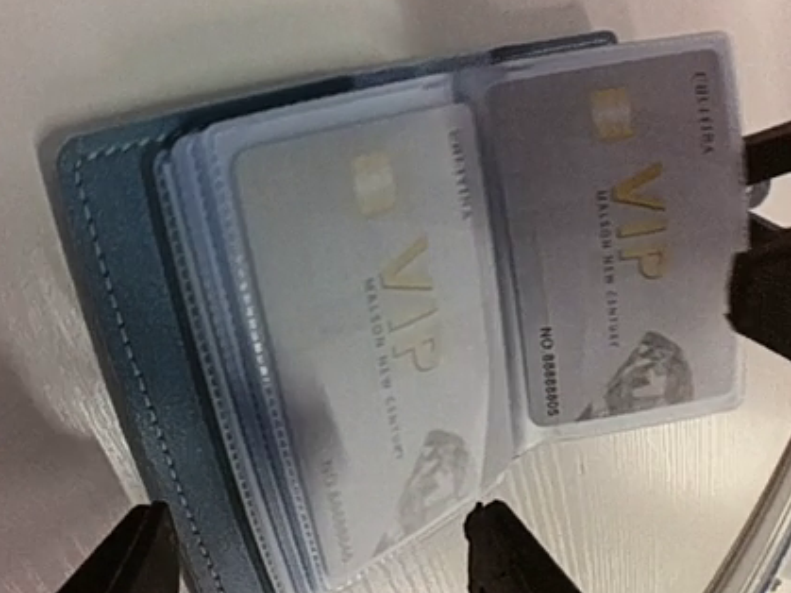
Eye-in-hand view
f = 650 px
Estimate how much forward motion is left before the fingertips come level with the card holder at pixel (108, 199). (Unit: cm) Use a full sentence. The gripper's remaining advance to be level with the card holder at pixel (108, 199) is 2.5 centimetres.
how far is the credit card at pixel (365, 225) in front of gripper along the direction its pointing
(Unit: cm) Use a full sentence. Projected onto the approach axis, the distance from the fingertips to the credit card at pixel (365, 225) comes to 3.9 centimetres.
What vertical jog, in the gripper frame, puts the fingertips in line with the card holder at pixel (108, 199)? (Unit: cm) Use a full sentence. The TCP, moving up or down in the gripper's frame to center on the card holder at pixel (108, 199), needs to go 4.8 centimetres up.
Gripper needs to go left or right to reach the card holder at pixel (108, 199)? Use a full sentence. Relative to the gripper, the card holder at pixel (108, 199) is on the left.
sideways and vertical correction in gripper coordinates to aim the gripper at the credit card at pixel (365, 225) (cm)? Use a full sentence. In the gripper frame, pointing the fingers straight at the credit card at pixel (365, 225) calls for a shift of 0.8 centimetres right and 3.6 centimetres up.
